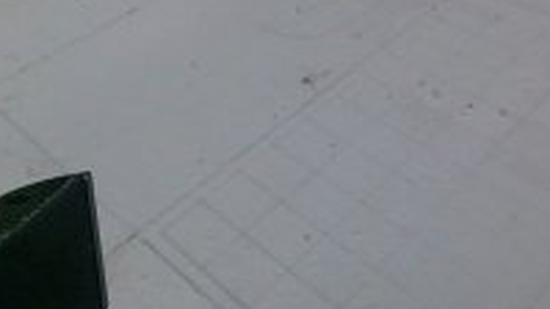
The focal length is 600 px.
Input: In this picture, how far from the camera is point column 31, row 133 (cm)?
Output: Approximately 27.5 centimeters.
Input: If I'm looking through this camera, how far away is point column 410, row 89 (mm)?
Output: Estimated at 270 millimeters.
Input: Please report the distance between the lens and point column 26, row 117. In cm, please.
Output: It's roughly 28.3 centimeters from the lens.
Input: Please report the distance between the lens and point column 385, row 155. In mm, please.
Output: I'd estimate 243 millimeters.
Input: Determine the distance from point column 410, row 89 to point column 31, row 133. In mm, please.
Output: approx 170 millimeters
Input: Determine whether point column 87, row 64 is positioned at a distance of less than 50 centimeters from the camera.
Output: Yes.
